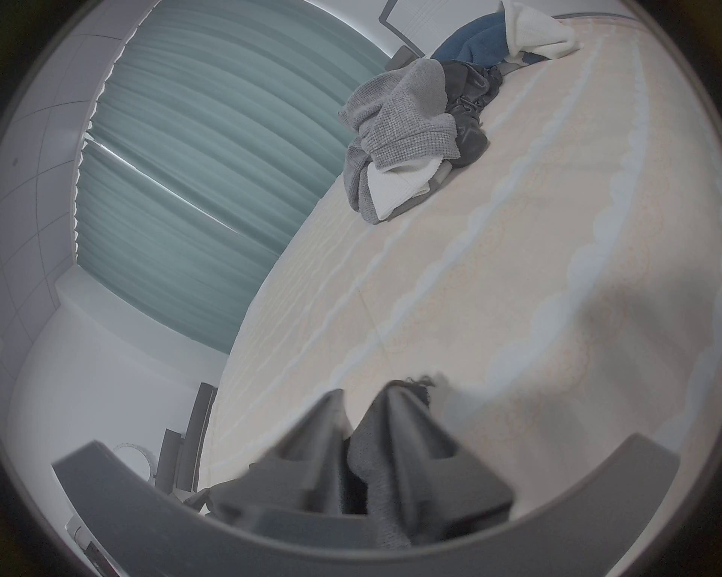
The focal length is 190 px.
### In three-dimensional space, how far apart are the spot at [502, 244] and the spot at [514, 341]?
My estimate is 2.3in.

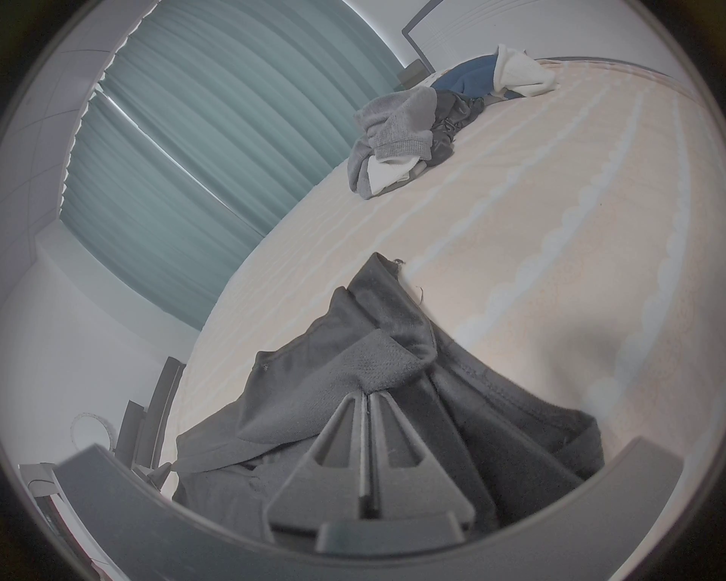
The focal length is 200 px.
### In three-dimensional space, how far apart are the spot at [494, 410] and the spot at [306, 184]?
My estimate is 61.6in.

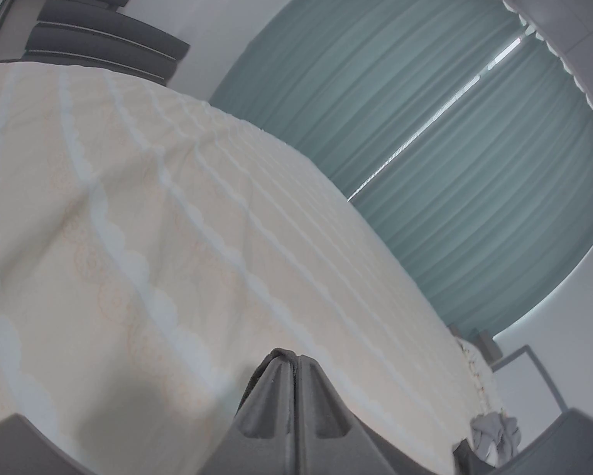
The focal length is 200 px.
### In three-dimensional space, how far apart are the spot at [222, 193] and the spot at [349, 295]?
My estimate is 8.4in.

